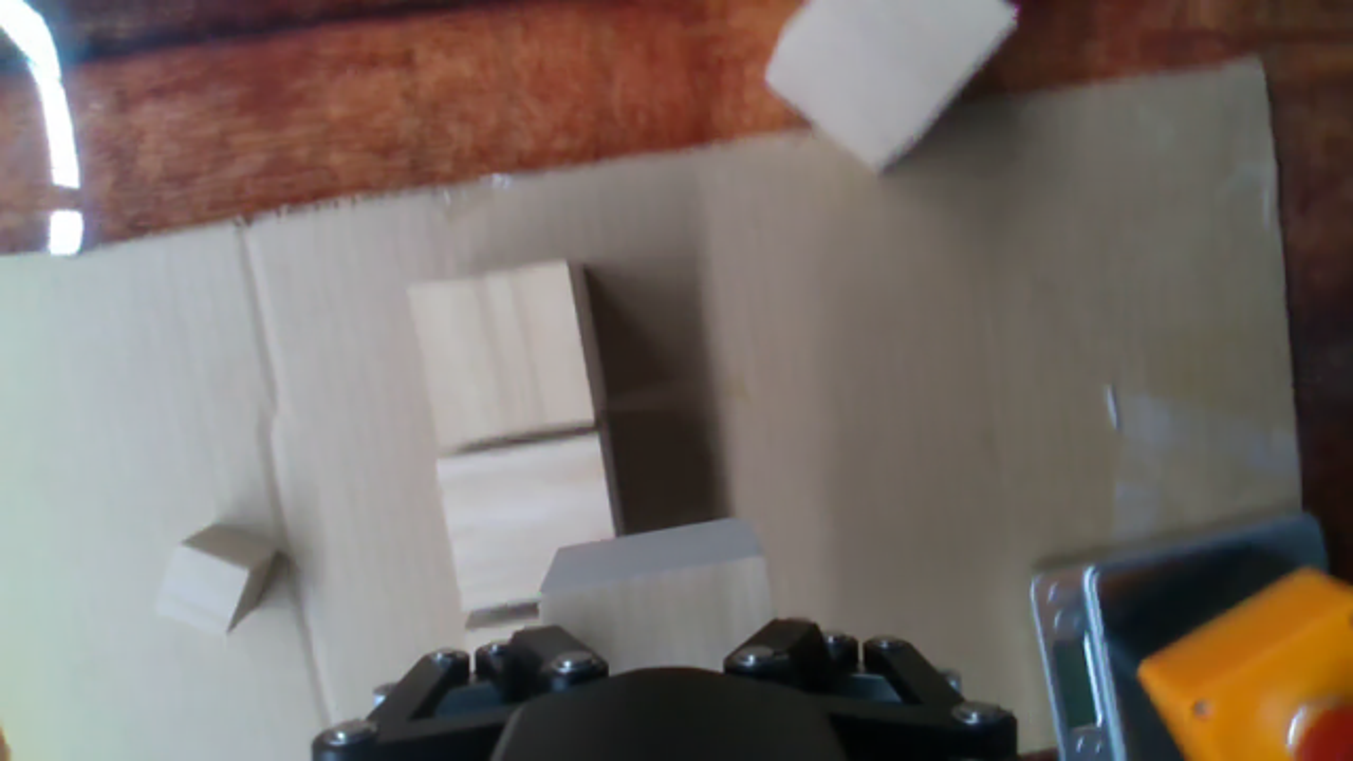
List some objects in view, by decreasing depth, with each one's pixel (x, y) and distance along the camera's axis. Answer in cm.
1. cardboard sheet: [903, 381]; 41.0 cm
2. orange plastic object: [1269, 677]; 33.7 cm

